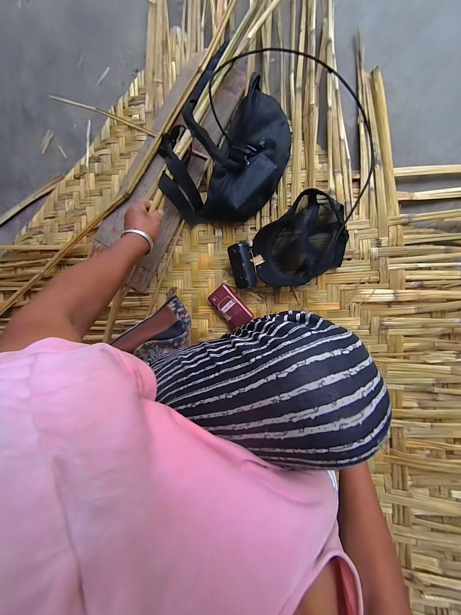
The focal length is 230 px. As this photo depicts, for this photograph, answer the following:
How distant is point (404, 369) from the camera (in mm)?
514

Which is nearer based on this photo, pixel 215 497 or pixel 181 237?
pixel 215 497

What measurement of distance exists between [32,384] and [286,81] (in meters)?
0.75

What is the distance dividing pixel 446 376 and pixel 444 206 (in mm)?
385

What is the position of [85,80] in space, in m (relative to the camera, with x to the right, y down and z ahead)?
(-0.398, -0.622, 0.627)

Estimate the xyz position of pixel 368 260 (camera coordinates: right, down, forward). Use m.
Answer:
(0.307, -0.105, 0.512)

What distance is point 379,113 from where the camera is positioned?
0.51 metres

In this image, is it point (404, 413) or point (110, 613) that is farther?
point (404, 413)

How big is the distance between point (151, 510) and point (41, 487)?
54mm

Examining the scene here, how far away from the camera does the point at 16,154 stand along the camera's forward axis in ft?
2.13

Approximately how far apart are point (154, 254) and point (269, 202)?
306 millimetres

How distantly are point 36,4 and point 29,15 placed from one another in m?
0.04

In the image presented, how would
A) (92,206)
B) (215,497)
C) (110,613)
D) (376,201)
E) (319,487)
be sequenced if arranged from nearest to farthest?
1. (110,613)
2. (215,497)
3. (319,487)
4. (376,201)
5. (92,206)

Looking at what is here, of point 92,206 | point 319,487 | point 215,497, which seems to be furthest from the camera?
point 92,206

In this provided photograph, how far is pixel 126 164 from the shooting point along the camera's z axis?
0.59m

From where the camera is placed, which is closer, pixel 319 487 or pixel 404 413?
pixel 319 487

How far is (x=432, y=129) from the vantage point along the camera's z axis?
0.52 m

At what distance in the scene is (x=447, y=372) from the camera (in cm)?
50.1

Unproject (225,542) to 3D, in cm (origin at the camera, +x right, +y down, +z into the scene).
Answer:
(-0.3, 13.5, 13.2)

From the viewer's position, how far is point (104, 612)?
0.263 ft

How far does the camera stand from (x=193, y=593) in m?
0.10

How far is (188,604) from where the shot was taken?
0.10m
